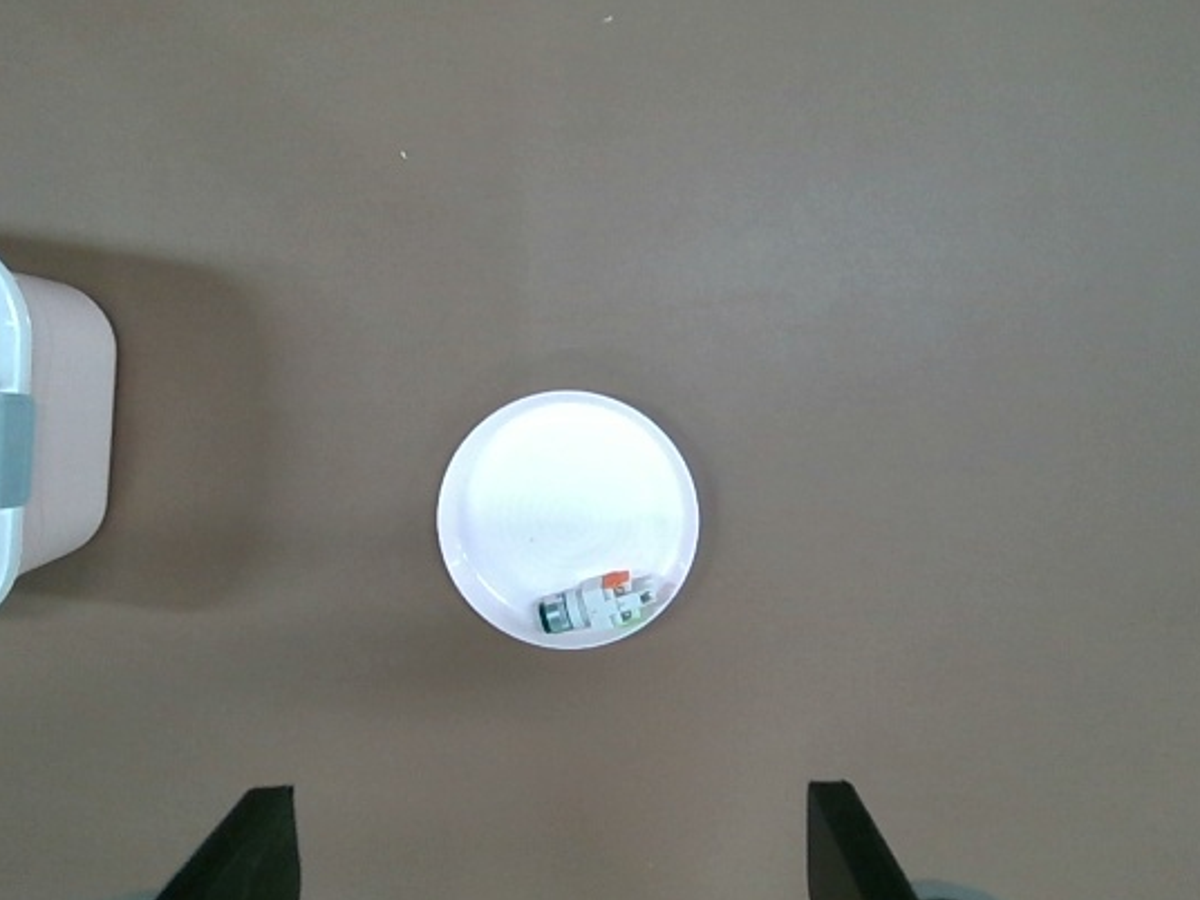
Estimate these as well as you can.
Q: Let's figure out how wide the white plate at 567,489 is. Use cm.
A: 18.5 cm, roughly.
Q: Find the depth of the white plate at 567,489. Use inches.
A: The white plate at 567,489 sits about 24.5 in away.
